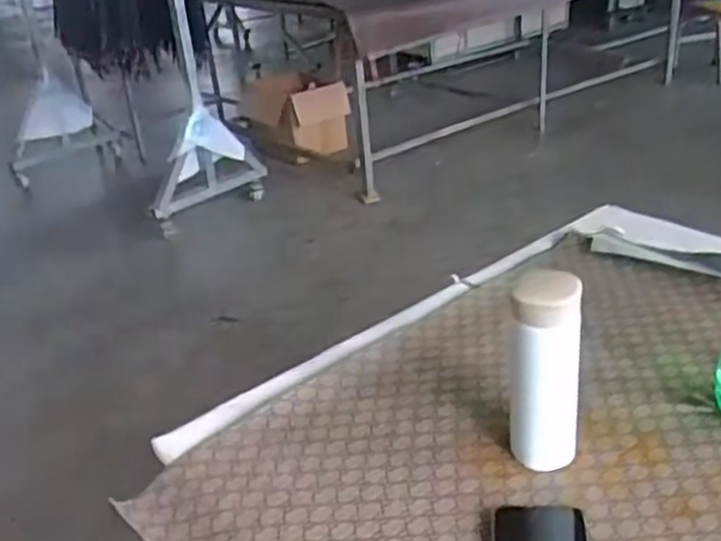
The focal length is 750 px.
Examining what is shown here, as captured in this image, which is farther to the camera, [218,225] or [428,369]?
[218,225]

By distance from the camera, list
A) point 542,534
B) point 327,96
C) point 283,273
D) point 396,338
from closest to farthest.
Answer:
1. point 542,534
2. point 396,338
3. point 283,273
4. point 327,96

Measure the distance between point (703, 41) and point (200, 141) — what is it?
173.3 cm

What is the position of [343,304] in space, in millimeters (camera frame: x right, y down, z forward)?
(-50, 100, 2200)

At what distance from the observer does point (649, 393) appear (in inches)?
27.74

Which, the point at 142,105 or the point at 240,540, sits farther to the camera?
the point at 142,105

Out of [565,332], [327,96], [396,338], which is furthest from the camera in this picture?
[327,96]

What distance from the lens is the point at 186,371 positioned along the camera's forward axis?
7.112ft

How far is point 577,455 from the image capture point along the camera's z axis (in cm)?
64.9

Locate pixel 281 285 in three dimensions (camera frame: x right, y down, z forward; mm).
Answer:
(-239, 44, 2278)

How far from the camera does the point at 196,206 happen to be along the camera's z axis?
2399 millimetres

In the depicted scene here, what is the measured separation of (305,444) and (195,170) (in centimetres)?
177.6

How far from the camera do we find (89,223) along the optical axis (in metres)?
2.456

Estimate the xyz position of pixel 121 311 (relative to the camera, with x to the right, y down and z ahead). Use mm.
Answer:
(-730, 126, 2337)

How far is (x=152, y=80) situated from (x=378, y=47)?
90.4 centimetres

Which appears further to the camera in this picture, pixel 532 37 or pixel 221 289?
pixel 532 37

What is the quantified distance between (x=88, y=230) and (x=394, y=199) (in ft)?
3.223

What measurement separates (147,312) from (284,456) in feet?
5.645

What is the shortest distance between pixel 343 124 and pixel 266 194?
1.469 feet

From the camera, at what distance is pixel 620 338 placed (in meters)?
0.784

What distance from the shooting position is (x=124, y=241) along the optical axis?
7.969 ft

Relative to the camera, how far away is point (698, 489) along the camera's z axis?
59.5 cm

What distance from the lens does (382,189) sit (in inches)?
96.06
